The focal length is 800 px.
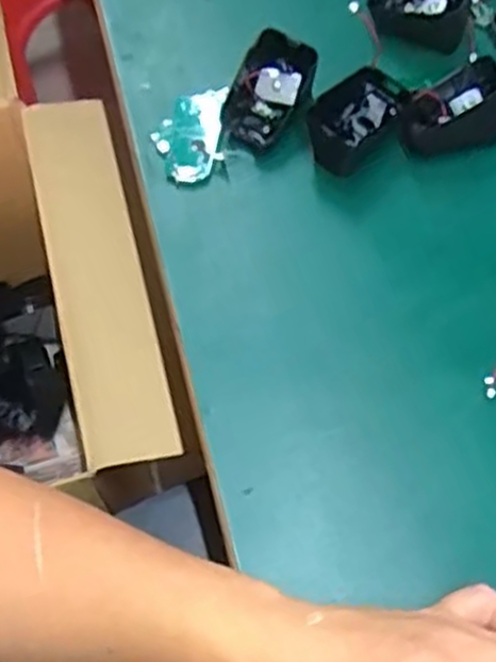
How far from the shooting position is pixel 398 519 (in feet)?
1.43

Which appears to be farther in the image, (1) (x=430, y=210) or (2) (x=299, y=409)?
(1) (x=430, y=210)

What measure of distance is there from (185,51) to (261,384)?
0.849 ft

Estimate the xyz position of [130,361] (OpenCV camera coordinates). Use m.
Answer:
(-0.108, 0.030, 0.746)

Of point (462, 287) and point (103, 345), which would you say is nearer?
point (462, 287)

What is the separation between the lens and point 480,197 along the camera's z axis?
1.738 ft

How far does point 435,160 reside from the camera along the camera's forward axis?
1.768 ft

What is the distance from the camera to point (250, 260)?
517 mm

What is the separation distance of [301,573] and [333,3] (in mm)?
421

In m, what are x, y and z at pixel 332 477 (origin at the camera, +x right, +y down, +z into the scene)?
(0.048, 0.084, 0.447)

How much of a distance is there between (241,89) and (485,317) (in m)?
0.22

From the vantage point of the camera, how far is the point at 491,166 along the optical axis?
54.0 cm

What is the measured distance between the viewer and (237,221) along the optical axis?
531 mm

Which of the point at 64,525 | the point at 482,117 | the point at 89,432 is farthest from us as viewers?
the point at 89,432

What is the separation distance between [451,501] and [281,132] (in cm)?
26.5

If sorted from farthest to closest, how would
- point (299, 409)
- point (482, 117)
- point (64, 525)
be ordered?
1. point (482, 117)
2. point (299, 409)
3. point (64, 525)

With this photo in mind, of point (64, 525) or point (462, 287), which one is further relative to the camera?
point (462, 287)

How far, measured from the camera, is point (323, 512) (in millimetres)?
438

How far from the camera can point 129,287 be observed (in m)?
0.77

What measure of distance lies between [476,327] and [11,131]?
45.8 centimetres

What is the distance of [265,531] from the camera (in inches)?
17.09

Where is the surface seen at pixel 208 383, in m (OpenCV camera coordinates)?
(-0.023, 0.032, 0.475)

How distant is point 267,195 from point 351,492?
20.6cm
